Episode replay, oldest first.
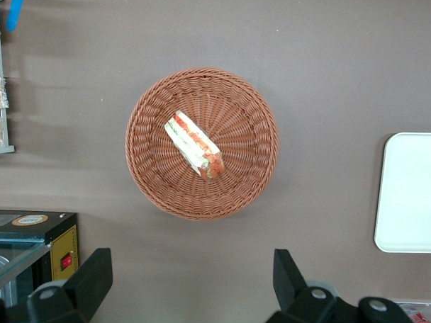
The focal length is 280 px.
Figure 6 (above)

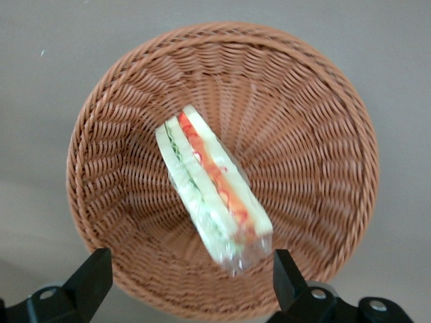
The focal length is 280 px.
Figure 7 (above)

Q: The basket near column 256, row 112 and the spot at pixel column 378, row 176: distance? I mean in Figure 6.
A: 30.3 centimetres
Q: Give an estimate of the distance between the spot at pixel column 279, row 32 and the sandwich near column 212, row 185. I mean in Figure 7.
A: 14.1 centimetres
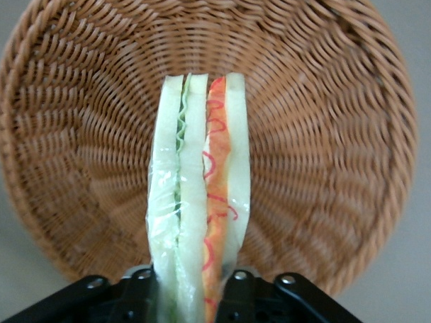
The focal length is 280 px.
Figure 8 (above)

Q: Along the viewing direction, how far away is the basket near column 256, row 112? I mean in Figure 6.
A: 53.5 centimetres
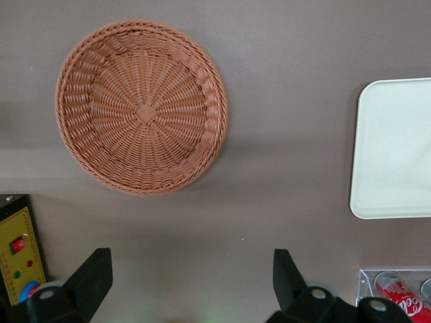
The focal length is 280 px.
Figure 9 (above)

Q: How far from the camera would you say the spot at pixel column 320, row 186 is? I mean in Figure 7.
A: 29.9 centimetres
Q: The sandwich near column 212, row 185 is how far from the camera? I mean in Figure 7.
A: 21.0 centimetres
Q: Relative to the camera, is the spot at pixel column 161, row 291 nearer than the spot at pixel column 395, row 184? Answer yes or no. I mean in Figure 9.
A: No
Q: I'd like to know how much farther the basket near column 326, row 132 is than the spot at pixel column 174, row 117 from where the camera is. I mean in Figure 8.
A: 7.7 centimetres
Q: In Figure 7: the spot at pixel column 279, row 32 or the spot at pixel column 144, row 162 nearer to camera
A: The spot at pixel column 279, row 32
